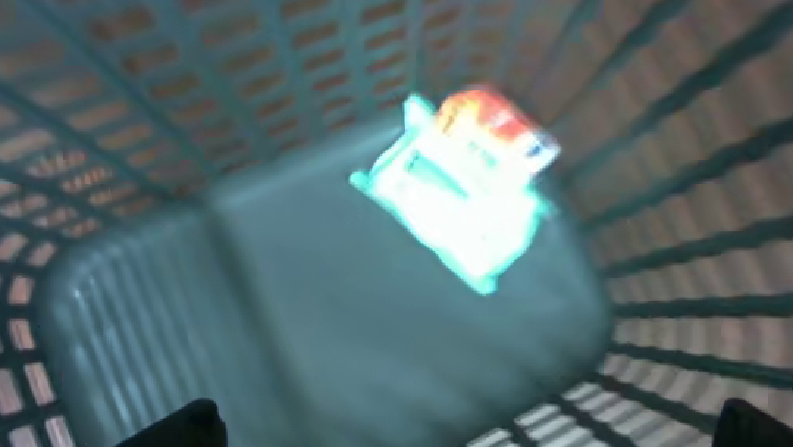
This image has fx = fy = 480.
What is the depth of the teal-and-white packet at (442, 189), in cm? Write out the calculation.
Physical size ≈ 12.4 cm
Opposite edges: (389, 147), (523, 253)
Apparent size = √((523 − 389)² + (253 − 147)²) = 171 px
Distance = focal length × physical size / apparent size = 480 × 12.4 / 171 = 34.8 cm
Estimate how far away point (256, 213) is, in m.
0.340
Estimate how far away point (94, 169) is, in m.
0.259
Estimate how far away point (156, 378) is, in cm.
31.9
